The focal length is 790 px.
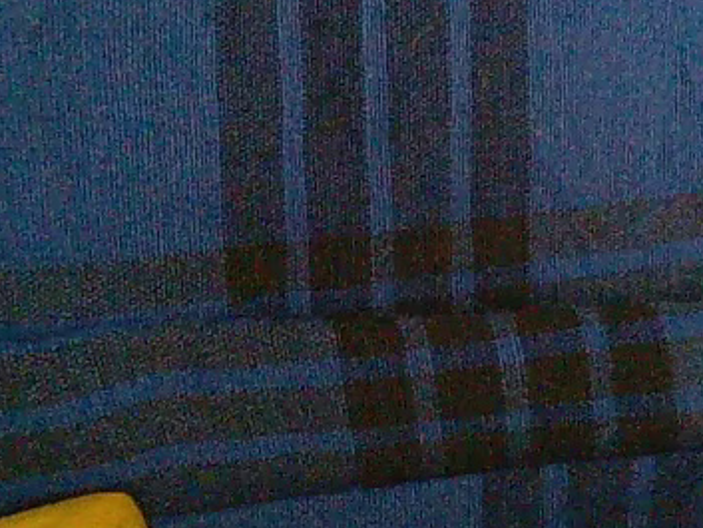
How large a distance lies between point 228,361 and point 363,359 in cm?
1.6

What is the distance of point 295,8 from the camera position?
9.3cm

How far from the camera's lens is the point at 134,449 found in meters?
0.092

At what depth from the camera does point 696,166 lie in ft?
0.327

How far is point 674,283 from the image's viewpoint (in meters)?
0.102

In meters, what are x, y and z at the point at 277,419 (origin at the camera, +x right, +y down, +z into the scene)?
(-0.008, 0.018, 0.093)

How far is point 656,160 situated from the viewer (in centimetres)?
9.9

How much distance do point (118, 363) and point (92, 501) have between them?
0.015 metres

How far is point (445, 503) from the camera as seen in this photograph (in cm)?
9.6

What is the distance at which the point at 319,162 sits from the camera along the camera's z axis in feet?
0.313

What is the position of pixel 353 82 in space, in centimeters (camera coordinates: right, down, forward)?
(0.0, -2.2, 9.4)

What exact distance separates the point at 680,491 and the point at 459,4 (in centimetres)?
6.9

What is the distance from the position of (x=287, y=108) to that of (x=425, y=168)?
0.018m

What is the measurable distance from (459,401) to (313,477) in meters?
0.020

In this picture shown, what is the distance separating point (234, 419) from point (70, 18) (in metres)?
0.049

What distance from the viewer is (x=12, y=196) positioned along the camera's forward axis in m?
0.090

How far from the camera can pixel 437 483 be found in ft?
0.313

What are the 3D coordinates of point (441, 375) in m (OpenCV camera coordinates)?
(0.011, 0.013, 0.095)
